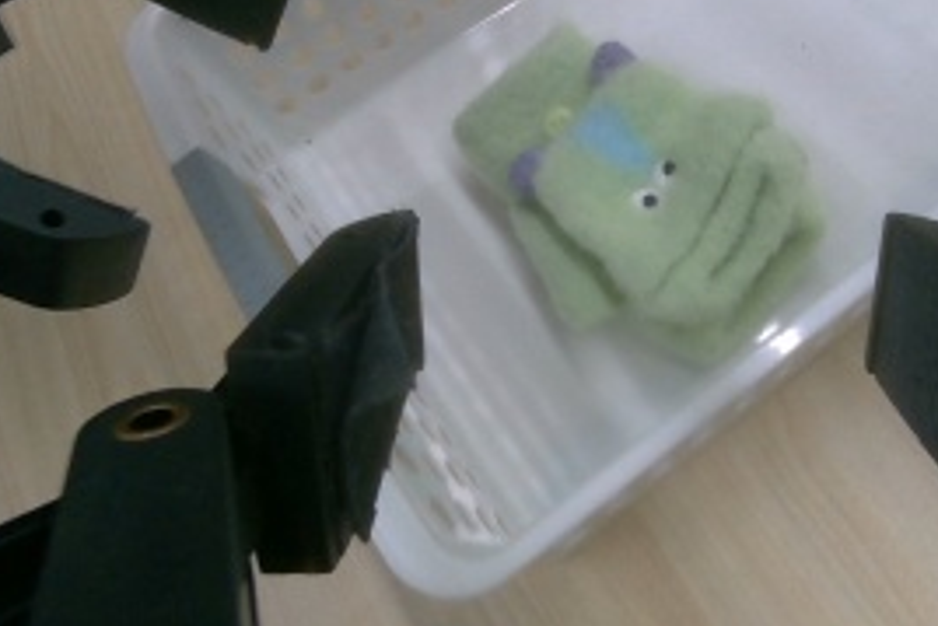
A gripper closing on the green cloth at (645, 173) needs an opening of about 11.8 cm.
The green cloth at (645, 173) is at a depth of 23.4 cm.
